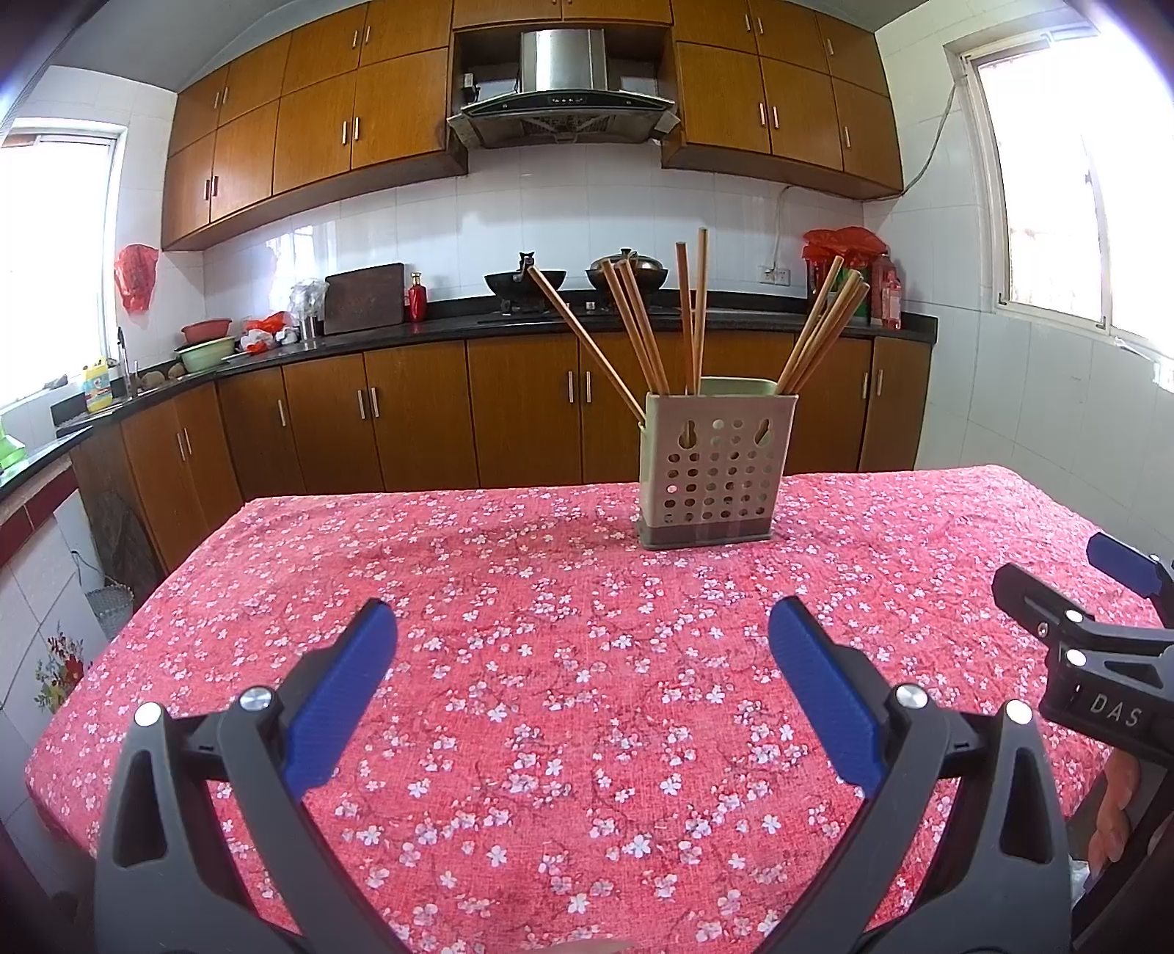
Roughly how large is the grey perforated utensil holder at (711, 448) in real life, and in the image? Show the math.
Actual size: about 15.8 cm
Edges: (714, 544), (720, 377)
Size in pixels = sqrt((720 - 714)^2 + (544 - 377)^2) = 167 px
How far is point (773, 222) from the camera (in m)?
1.843
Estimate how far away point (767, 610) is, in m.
0.316
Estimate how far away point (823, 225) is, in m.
1.841
